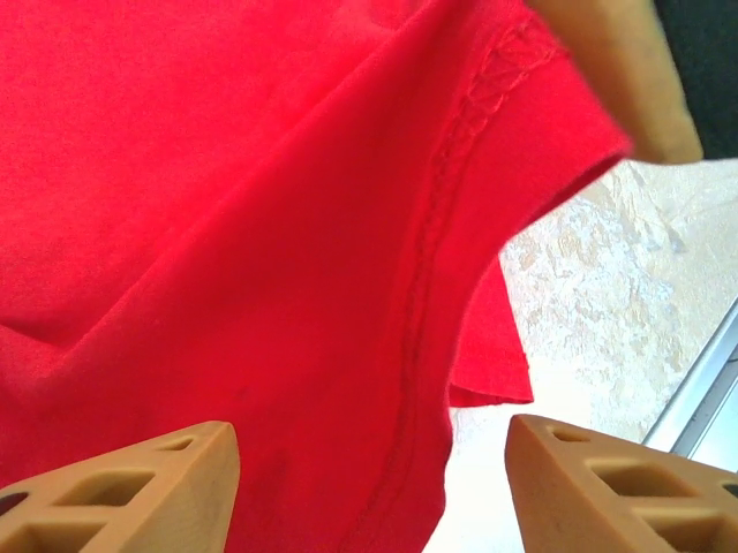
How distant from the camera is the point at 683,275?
0.24 m

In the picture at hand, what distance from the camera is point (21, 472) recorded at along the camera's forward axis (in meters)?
0.16

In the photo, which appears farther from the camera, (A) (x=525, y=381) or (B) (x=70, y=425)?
(A) (x=525, y=381)

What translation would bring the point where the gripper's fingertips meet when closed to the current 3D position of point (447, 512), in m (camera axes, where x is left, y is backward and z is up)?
(-0.033, -0.089, -0.064)

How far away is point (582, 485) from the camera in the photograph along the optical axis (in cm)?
6.4

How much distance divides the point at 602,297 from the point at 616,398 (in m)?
0.05

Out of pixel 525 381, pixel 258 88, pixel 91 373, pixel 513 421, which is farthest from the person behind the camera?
pixel 258 88

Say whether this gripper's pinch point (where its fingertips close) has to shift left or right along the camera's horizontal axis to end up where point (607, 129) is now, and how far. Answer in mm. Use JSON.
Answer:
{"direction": "right", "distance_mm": 33}

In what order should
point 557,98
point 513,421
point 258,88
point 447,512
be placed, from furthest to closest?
point 258,88 > point 447,512 > point 513,421 > point 557,98

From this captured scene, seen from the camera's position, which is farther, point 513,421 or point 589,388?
point 589,388

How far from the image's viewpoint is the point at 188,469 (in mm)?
72

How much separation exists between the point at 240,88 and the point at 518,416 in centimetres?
21.0

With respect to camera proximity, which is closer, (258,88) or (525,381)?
(525,381)

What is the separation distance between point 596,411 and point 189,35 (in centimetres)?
27.9

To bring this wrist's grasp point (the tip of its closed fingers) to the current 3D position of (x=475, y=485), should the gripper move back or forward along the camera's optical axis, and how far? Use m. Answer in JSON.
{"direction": "forward", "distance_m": 0.094}

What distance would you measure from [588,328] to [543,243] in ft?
0.16

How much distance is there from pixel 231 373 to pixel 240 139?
0.11 meters

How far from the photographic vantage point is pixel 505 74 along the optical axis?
72 millimetres

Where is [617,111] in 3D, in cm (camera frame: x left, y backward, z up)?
(-3.4, -6.0, 2.2)

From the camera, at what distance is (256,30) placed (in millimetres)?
243

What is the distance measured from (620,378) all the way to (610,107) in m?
0.19

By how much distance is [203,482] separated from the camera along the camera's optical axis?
7.7 centimetres

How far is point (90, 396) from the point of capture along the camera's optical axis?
0.16 m

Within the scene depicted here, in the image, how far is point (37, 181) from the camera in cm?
20.0

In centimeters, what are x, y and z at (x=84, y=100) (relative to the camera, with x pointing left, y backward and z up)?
(13.6, -21.6, 8.4)

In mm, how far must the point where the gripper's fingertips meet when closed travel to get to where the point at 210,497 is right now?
32

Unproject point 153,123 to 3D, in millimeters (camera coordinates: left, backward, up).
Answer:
(102, -217, 73)
